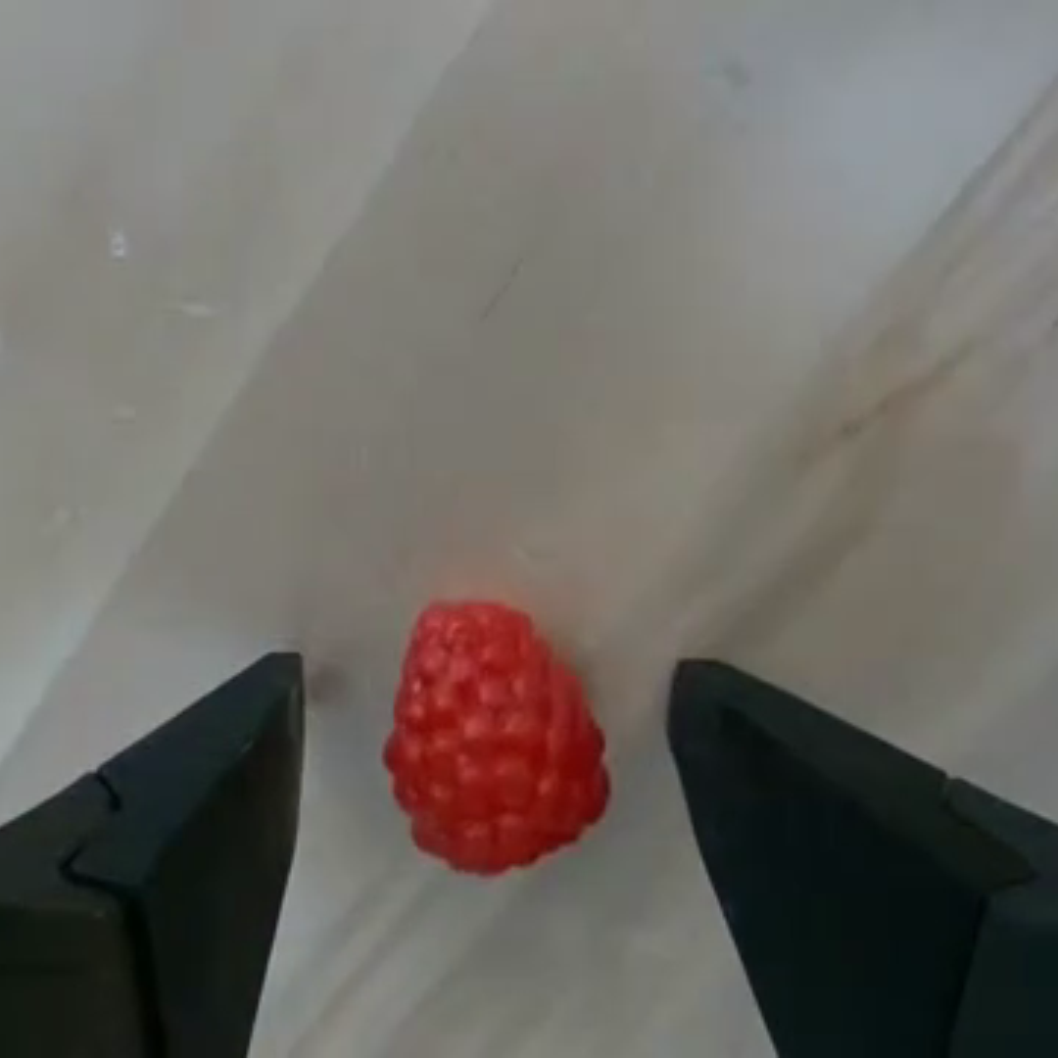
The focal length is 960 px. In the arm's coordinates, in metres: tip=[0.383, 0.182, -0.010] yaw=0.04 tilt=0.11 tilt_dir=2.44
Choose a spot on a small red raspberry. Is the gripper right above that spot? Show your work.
Small red raspberry: pixel (495, 733)
Where the gripper would land: (512, 703)
Error right in the picture ~ -0.002 m
Error up in the picture ~ 0.002 m
Picture right, in the arm's axes = (cos(yaw), sin(yaw)) = (cos(0.04), sin(0.04)) = (0.999, 0.040)
Picture up, in the arm's axes = (-sin(yaw), cos(yaw)) = (-0.040, 0.999)
Move = error right * picture right + error up * picture up = -0.002 * (0.999, 0.040) + 0.002 * (-0.040, 0.999) = (-0.002, 0.002) m
Goal = tip + move = (0.383, 0.182) + (-0.002, 0.002) = (0.381, 0.184) m
Length of the move = sqrt((-0.002)**2 + 0.002**2) = 0.003 m
Lined up (within 0.02 m)? 0.003 < 0.02, so yes
